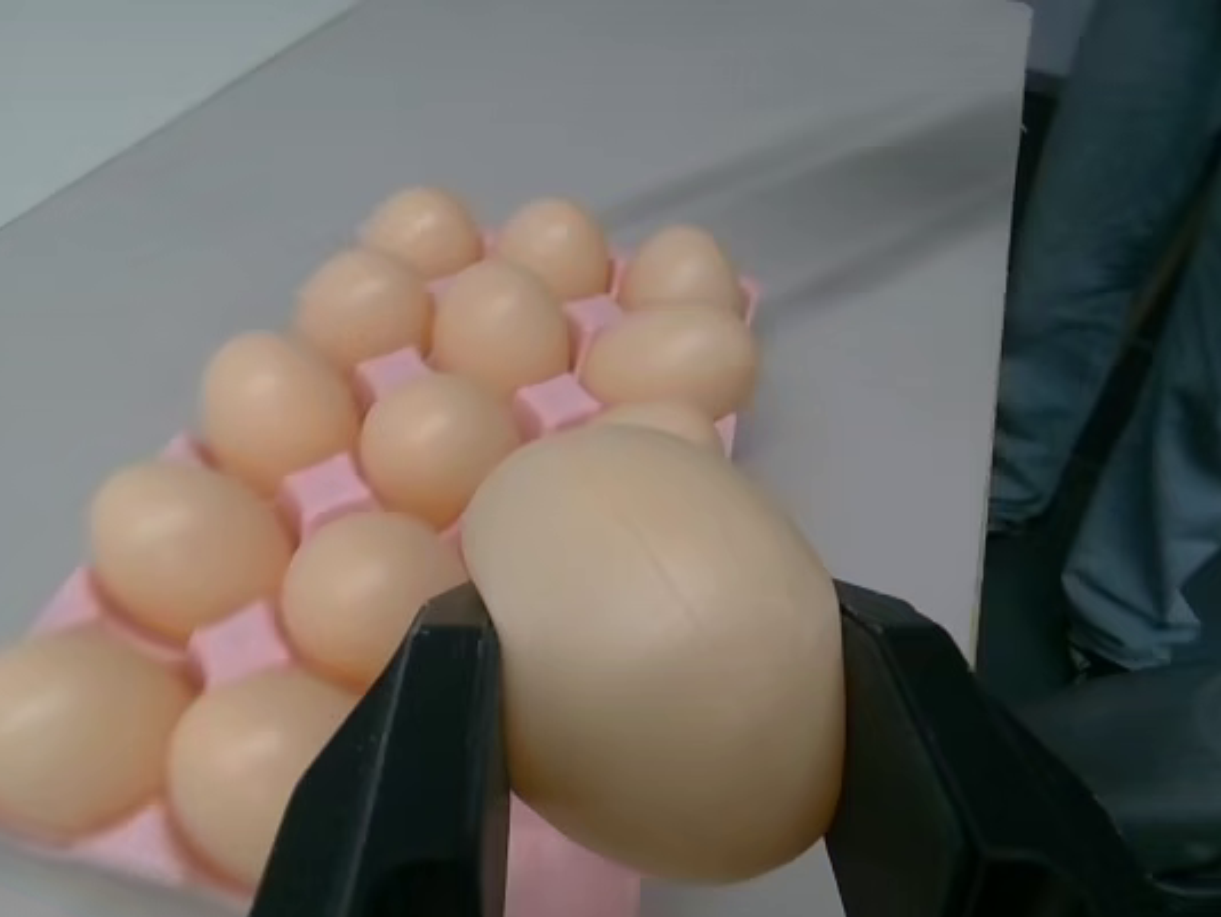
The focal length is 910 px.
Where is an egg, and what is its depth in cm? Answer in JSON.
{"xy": [666, 616], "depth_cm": 7.9}
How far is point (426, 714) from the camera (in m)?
0.071
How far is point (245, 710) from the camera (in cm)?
15.7
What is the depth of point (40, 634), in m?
0.172
